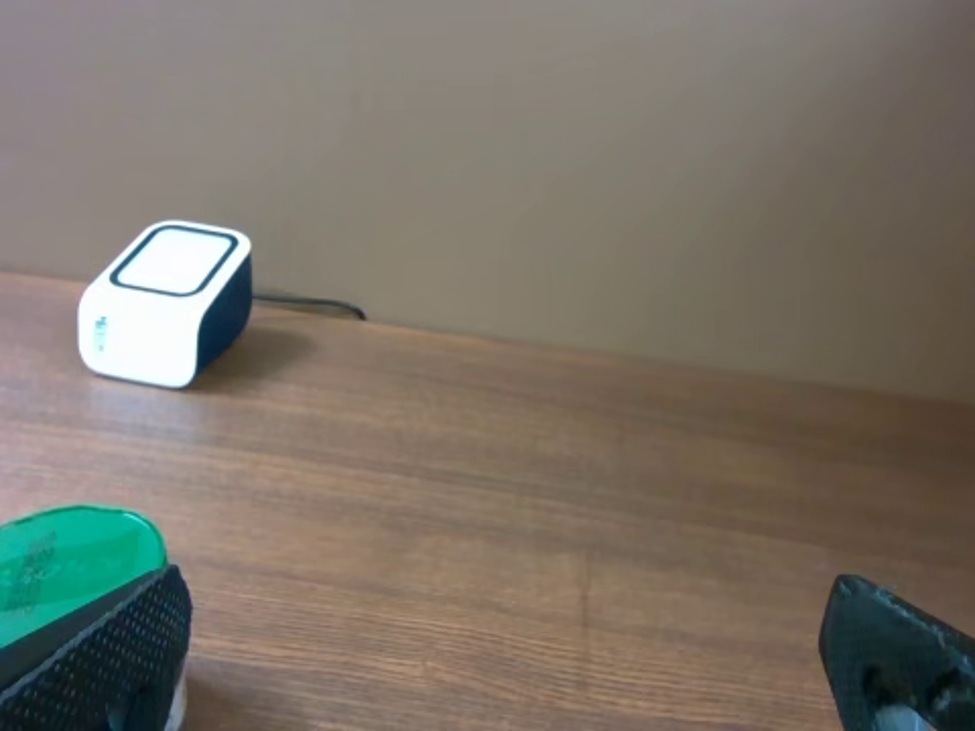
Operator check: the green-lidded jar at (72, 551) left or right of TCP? Left.
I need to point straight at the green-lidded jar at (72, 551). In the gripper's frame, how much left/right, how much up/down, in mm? Left by 148 mm, down by 79 mm.
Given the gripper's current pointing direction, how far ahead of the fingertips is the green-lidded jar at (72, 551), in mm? About 102 mm.
